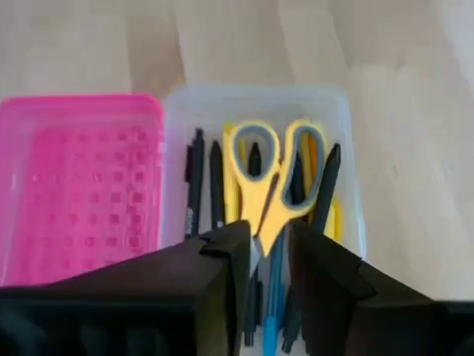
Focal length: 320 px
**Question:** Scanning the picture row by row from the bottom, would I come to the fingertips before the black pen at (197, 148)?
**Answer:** yes

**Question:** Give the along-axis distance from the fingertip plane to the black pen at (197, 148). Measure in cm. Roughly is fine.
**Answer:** roughly 14 cm

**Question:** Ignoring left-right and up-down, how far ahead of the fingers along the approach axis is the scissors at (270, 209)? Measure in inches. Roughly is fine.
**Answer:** roughly 4 in

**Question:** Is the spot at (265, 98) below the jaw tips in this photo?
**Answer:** no

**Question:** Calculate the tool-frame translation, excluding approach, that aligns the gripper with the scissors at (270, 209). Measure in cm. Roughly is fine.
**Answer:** right 1 cm / down 4 cm

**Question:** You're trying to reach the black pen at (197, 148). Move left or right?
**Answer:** left

